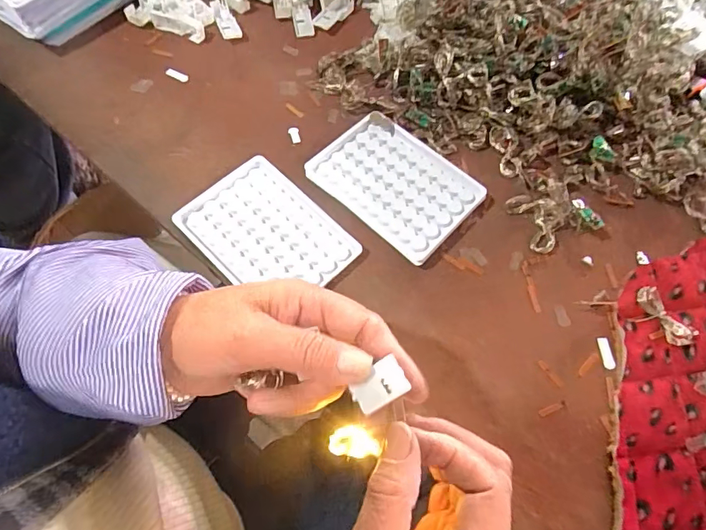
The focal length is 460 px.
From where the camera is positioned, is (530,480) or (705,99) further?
(705,99)

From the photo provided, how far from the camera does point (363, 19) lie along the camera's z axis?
0.508 metres

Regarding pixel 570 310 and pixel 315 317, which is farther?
pixel 570 310

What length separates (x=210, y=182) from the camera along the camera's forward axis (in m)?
0.400

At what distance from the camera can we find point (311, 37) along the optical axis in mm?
490

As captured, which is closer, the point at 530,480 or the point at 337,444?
the point at 337,444

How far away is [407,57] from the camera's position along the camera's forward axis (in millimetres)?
441

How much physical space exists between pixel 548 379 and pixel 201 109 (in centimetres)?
39.0

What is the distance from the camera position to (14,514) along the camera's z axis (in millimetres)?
209

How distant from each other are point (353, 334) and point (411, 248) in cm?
13.9

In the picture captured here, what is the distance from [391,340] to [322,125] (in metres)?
0.261

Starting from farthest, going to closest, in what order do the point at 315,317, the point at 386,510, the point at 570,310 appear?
the point at 570,310
the point at 315,317
the point at 386,510

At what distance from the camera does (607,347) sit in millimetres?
349

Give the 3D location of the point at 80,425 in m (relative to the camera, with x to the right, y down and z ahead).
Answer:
(-0.162, 0.095, 0.271)

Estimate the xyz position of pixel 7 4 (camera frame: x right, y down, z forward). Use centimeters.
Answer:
(-32.4, -24.4, 42.9)

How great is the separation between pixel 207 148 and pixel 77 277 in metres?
0.204

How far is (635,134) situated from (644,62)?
62 millimetres

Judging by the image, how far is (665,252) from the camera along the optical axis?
39.3cm

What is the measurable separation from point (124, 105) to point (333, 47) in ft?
0.708

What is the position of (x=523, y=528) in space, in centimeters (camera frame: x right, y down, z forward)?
(11.0, 17.0, 29.6)

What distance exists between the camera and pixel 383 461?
0.212 m

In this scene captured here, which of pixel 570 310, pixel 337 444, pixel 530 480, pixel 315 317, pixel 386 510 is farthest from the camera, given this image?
pixel 570 310

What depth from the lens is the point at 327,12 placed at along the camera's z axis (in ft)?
1.620
